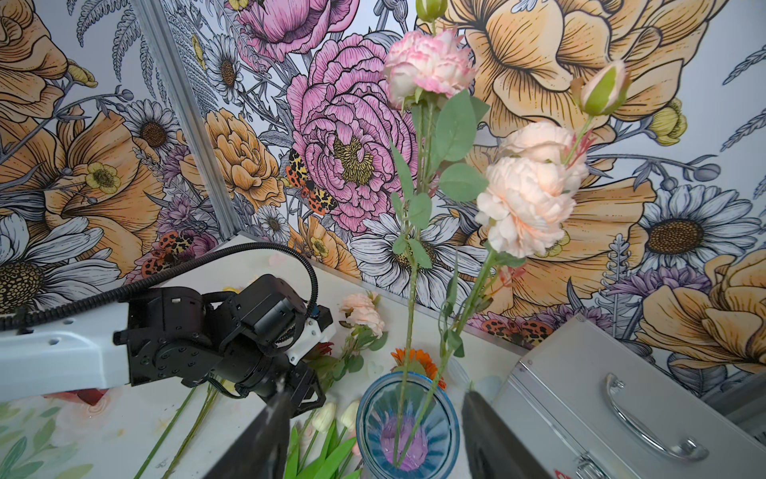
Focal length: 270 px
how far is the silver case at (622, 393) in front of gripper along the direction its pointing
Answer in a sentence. For the fingertips to be even with the silver case at (622, 393), the arm must advance 16.8 cm.
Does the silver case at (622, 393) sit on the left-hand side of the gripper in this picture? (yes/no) no
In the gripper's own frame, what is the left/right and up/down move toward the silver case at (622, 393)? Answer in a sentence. The sideways and vertical offset from the gripper's axis to the silver case at (622, 393) is 31.1 cm to the right and 21.5 cm down.
